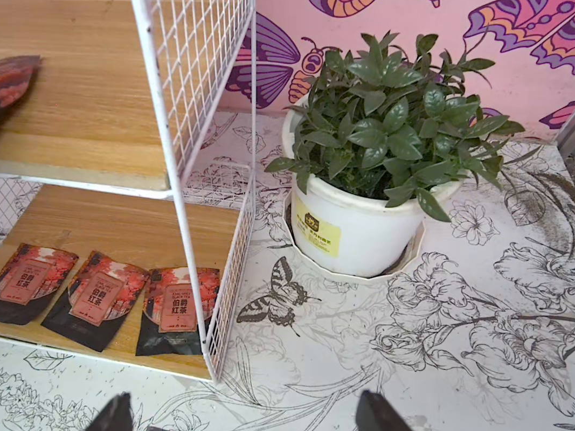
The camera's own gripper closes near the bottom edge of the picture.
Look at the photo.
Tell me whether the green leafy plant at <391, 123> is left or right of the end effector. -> The green leafy plant at <391, 123>? right.
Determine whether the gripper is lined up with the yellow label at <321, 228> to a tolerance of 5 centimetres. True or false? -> false
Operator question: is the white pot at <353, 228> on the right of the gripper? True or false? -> true
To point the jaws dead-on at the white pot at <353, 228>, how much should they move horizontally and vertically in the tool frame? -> Aligning the claw with the white pot at <353, 228> in the end effector's frame takes 9.7 centimetres to the right and 7.4 centimetres down.
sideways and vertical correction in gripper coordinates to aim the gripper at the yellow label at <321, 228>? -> Shift 7.4 centimetres to the right and 8.6 centimetres down.
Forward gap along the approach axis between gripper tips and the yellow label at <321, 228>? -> The yellow label at <321, 228>: 24.9 centimetres.
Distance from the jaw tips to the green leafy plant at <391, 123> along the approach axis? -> Looks like 19.5 centimetres.
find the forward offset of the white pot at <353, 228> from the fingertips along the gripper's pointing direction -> 22.8 centimetres ahead.
